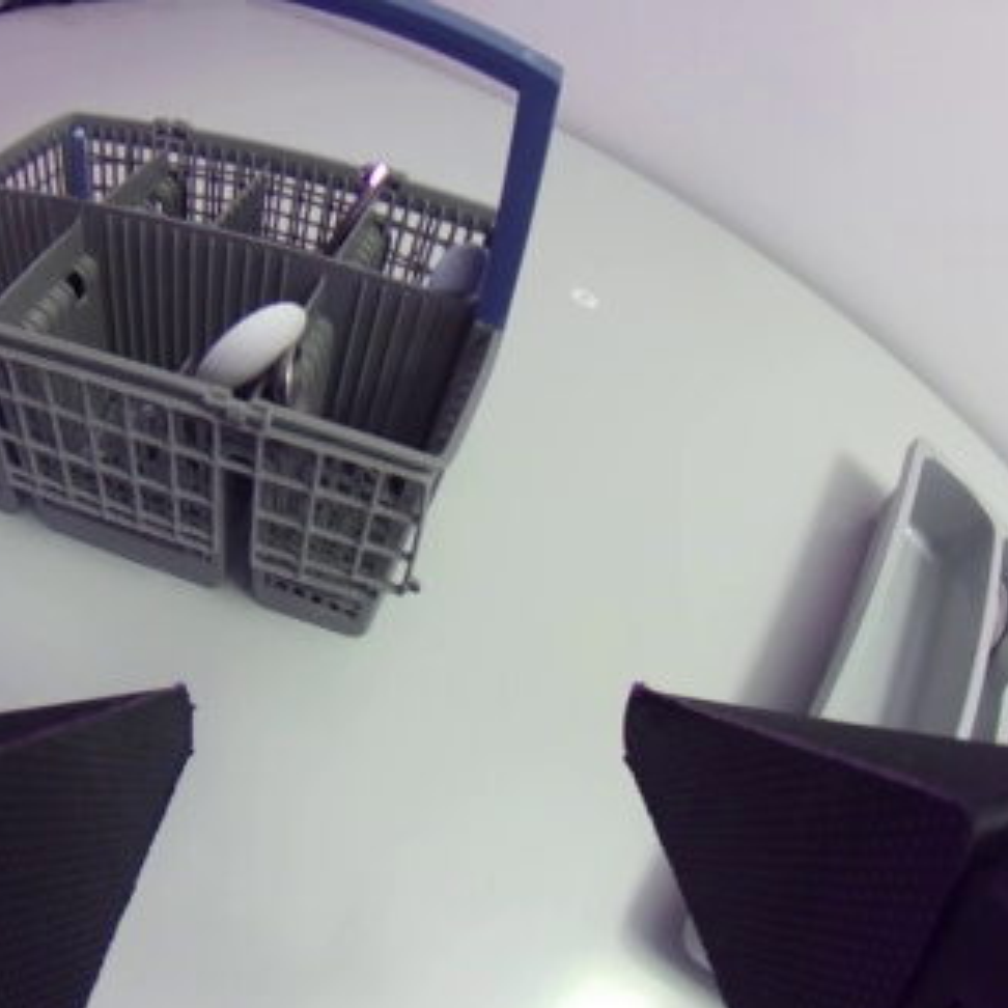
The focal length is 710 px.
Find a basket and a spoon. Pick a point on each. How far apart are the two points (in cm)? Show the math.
Basket: pixel (182, 343), depth ≈ 27.2 cm
Spoon: pixel (259, 337), depth ≈ 18.6 cm
Difference across the image ≈ 5.8 cm
Depth difference = 27.2 − 18.6 = 8.6 cm
Straight-line distance = √(difference across the image² + depth difference²) = √(5.8² + 8.6²) = 10.4 cm
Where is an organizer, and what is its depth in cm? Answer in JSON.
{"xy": [975, 608], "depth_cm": 31.9}
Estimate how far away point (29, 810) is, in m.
0.06
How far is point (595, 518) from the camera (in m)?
0.35
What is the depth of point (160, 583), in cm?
27.6
